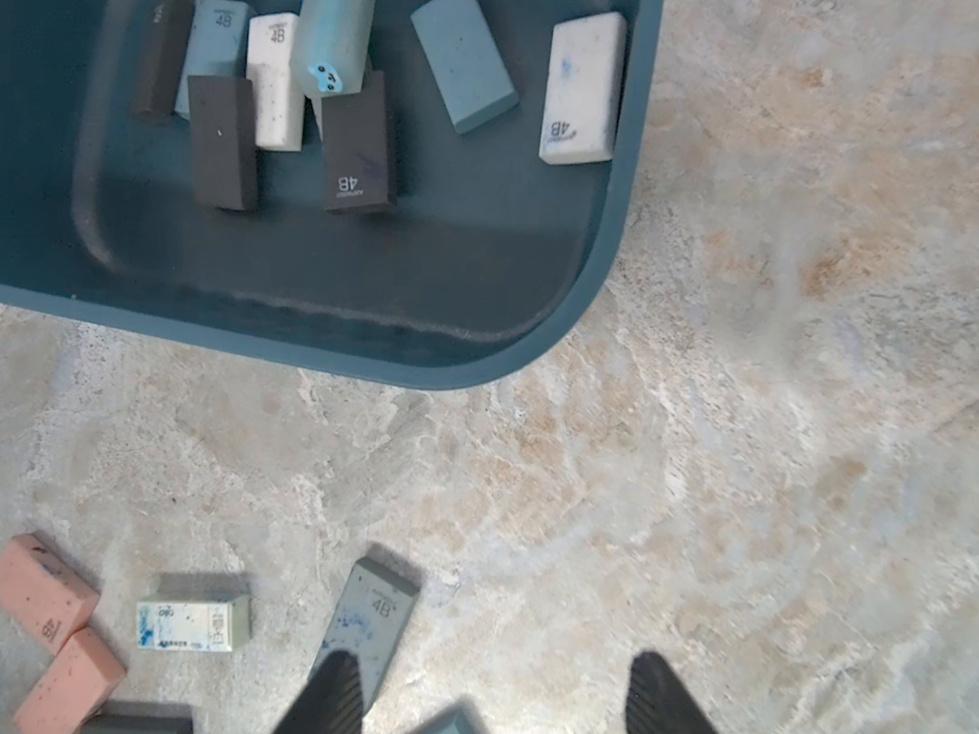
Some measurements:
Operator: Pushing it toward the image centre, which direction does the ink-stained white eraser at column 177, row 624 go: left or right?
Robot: Right
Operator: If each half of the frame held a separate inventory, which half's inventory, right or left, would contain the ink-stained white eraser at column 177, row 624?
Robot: Left
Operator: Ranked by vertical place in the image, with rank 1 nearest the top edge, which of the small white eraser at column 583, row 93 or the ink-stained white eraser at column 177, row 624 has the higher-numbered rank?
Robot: The ink-stained white eraser
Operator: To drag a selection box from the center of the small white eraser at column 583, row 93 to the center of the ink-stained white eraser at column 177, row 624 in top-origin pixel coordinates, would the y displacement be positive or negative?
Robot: Positive
